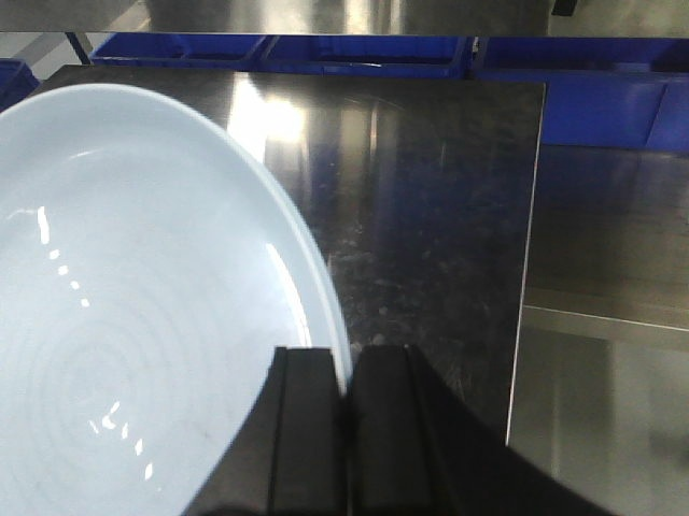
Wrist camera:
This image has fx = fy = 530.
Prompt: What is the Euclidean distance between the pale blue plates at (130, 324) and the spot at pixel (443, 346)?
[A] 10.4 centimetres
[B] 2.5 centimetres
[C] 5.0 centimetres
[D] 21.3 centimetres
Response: D

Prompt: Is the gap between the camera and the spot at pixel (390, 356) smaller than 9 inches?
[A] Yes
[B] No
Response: A

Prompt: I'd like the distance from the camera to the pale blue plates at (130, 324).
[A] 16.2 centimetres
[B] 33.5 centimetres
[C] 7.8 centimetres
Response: A

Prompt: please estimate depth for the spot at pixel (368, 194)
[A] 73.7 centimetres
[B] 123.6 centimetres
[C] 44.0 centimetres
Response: C

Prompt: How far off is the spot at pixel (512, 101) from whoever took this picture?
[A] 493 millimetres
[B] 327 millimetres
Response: A

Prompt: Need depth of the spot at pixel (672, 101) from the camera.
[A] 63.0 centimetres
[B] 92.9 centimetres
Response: B

